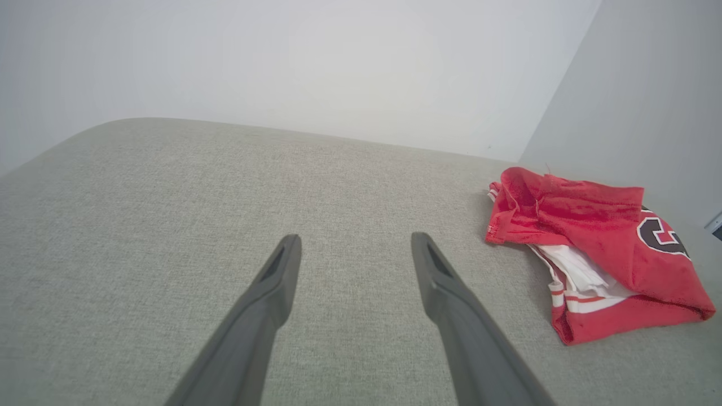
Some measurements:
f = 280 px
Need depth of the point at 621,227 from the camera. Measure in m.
Approx. 0.249 m
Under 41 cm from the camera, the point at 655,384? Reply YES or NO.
YES
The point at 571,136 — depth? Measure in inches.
Approx. 25.6 in
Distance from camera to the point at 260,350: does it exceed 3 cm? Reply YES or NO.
YES
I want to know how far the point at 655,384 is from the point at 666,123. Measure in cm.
Approx. 50.2 cm
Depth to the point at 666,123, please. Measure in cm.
Approx. 47.1 cm
